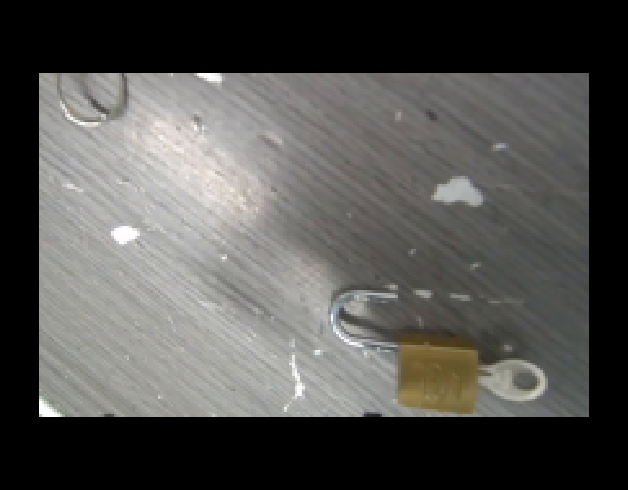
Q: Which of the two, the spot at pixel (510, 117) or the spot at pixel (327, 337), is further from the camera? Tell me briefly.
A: I'd go with the spot at pixel (327, 337).
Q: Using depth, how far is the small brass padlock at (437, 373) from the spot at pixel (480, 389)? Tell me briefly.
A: Estimated: 1.9 cm.
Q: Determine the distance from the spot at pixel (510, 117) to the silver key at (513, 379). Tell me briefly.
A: 7.0 cm or so.
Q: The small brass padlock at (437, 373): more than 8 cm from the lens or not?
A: Yes.
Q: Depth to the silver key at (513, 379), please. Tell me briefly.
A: 11.8 cm from the camera.
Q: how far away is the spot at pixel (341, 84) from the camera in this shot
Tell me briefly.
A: Around 9.1 cm.
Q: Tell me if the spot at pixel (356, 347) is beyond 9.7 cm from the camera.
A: Yes.
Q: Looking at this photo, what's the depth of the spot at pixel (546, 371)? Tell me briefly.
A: Looks like 11.5 cm.
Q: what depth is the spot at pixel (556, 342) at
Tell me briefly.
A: Roughly 11.1 cm.
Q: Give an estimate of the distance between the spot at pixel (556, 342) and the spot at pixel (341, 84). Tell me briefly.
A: I get 8.6 cm.
